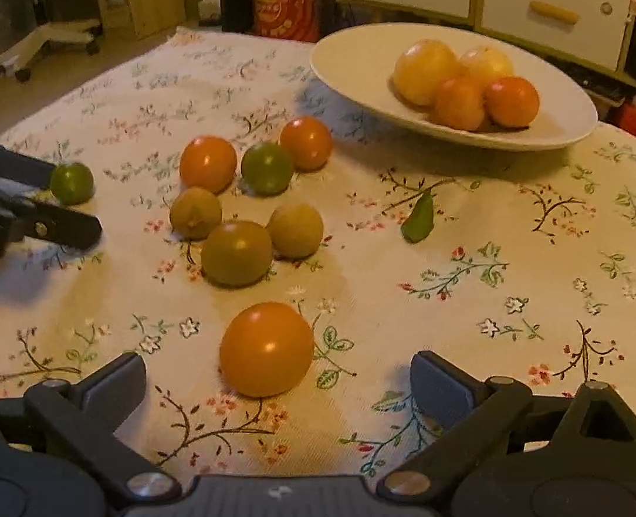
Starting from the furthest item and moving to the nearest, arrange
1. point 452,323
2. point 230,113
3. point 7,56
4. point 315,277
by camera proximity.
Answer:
point 7,56
point 230,113
point 315,277
point 452,323

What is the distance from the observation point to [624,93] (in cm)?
83.1

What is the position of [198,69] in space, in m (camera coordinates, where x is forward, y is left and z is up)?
(0.367, 0.108, 0.176)

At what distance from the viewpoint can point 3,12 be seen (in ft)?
4.481

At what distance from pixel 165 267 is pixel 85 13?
6.618ft

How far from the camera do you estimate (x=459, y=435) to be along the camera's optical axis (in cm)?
7.2

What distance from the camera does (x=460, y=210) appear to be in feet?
0.744

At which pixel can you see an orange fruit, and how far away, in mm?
(267, 348), 145 mm

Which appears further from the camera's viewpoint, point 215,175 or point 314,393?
point 215,175

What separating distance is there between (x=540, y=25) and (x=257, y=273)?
1019 millimetres

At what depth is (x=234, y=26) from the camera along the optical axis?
1277 millimetres

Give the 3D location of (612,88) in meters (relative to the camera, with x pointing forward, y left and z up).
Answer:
(0.843, -0.744, 0.414)

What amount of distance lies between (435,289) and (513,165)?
0.118m

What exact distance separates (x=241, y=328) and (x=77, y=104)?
308 mm

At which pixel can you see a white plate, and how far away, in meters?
(352, 68), 0.304 meters

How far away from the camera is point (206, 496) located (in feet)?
0.165

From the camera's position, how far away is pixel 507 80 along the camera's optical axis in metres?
0.256

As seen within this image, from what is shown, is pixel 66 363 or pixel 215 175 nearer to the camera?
pixel 66 363

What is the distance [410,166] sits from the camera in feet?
0.835
